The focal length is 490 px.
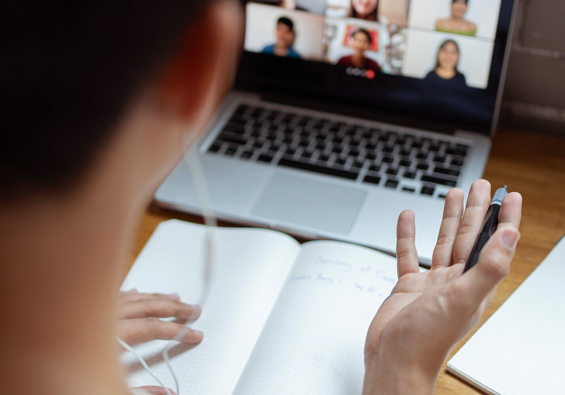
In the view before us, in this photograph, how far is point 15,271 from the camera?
226 millimetres

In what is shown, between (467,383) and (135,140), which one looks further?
(467,383)

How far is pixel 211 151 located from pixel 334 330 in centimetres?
38

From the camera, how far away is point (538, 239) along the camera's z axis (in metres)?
0.65

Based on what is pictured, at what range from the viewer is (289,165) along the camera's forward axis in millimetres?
749

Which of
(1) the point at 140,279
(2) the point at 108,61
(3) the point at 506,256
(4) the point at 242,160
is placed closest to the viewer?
(2) the point at 108,61

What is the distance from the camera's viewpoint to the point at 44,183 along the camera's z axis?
0.21 meters

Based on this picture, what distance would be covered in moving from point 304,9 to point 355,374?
0.56 meters

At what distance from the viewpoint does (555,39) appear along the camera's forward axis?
797mm

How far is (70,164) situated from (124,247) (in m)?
0.08

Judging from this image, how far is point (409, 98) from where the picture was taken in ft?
2.65

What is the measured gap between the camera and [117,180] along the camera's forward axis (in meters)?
0.24

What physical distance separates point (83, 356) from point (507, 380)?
0.39 meters

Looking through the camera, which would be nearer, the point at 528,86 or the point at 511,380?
the point at 511,380

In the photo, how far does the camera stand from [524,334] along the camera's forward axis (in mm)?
504

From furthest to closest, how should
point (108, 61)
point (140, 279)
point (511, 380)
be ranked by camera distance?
point (140, 279)
point (511, 380)
point (108, 61)

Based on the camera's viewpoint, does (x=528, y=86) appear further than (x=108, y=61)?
Yes

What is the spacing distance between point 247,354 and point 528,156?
0.57 meters

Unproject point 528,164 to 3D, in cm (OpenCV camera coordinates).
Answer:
(39, -5, 78)

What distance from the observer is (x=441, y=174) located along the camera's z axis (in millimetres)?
709

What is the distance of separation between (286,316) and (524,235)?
0.35 meters

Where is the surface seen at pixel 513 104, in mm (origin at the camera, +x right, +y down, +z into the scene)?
(408, -165, 875)

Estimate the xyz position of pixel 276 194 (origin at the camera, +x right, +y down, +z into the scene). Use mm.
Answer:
(-8, -4, 705)
